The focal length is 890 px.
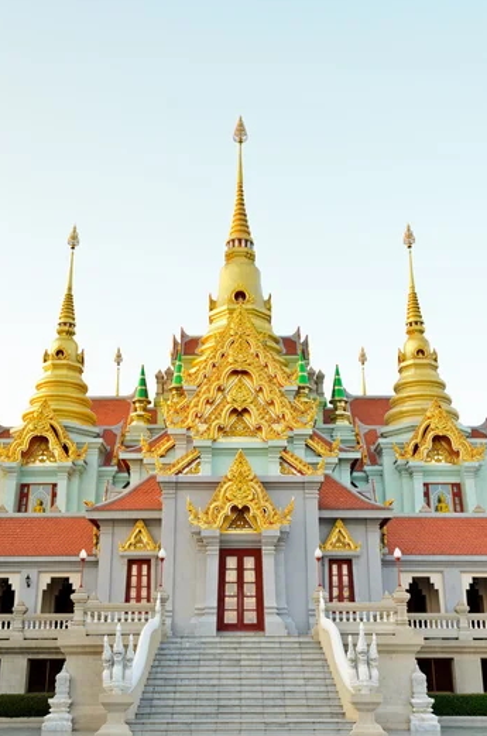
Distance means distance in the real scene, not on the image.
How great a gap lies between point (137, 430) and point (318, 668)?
18.6 m

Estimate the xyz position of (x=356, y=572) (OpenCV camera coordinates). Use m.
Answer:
(2.84, 5.16, 22.31)

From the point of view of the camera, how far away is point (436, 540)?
81.8 ft

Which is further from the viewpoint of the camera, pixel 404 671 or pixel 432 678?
pixel 432 678

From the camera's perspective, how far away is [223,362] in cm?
2300

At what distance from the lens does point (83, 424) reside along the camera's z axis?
3636 cm

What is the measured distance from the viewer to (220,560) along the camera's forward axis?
20297mm

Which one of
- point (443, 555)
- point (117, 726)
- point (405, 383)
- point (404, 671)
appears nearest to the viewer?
point (117, 726)

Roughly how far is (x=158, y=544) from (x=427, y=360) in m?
19.9

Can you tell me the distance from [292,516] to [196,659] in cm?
469

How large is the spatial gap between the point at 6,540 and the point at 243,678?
1049 cm

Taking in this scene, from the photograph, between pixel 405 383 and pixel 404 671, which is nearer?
pixel 404 671

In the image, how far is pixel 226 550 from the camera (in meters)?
20.3

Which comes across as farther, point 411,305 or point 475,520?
point 411,305

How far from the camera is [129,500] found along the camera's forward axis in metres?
23.4

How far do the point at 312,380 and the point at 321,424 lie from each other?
3.34 m

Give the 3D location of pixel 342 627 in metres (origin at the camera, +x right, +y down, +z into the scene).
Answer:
(2.00, 5.26, 17.92)

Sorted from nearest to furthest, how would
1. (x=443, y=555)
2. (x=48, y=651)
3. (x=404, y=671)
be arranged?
(x=404, y=671)
(x=48, y=651)
(x=443, y=555)

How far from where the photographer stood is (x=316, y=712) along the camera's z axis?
15.2 meters

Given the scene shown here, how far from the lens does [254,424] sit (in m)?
21.9

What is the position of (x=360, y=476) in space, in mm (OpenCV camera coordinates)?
(4619, 4288, 34939)

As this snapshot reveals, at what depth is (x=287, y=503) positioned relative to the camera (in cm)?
2115

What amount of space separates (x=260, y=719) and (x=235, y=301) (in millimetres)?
23725
